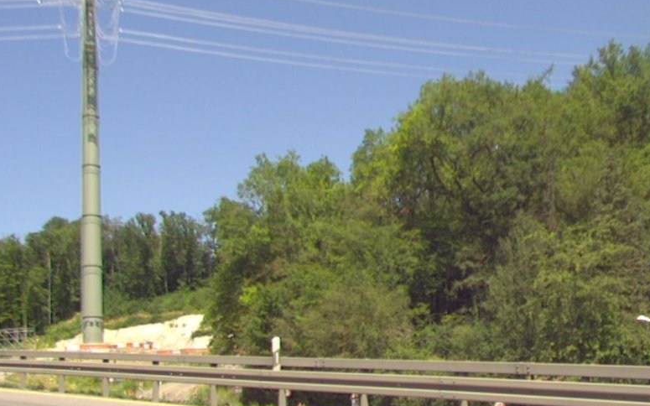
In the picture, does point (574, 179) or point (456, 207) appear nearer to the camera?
point (574, 179)

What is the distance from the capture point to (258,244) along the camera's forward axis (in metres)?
76.4

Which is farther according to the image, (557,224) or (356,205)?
(356,205)

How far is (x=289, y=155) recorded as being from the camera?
267 feet

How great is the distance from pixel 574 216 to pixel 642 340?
561 inches

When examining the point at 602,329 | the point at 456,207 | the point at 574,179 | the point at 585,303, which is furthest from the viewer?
the point at 456,207

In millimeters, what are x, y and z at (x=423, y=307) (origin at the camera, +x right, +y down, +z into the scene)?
(8705, 8906, 72862)

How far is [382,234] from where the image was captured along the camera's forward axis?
7381 centimetres

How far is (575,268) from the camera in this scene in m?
46.8

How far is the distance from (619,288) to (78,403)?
37392 millimetres

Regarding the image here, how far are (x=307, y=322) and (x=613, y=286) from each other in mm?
22689

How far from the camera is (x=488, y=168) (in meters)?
71.0

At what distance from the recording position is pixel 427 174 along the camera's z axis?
77506mm

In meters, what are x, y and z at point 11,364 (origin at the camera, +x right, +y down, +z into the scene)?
(-7.63, 3.88, 21.13)

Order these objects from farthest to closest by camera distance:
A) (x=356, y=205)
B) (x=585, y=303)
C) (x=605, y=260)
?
(x=356, y=205) > (x=585, y=303) > (x=605, y=260)

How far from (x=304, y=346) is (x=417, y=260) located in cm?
1457

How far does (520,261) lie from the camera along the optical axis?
52423 mm

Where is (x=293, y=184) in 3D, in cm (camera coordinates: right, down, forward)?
(-274, -159, 8097)

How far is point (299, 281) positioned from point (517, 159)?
19828 millimetres

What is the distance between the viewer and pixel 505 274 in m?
52.4

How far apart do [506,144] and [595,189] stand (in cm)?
836

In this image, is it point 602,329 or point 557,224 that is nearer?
point 602,329

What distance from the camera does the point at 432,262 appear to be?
238ft
